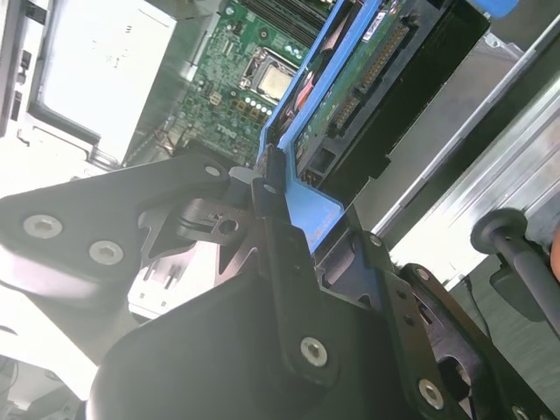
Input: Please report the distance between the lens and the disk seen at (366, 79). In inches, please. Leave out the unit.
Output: 4.7
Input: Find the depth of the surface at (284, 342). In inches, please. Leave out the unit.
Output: 2.5
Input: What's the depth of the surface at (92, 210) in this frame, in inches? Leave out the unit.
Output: 2.9
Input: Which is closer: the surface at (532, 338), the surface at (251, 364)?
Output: surface at (251, 364)
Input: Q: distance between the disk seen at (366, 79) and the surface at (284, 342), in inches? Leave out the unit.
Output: 3.7
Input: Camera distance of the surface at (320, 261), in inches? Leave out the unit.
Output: 5.3
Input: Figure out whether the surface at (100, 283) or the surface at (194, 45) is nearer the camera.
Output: surface at (100, 283)
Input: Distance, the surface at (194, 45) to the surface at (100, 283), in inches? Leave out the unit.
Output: 14.7
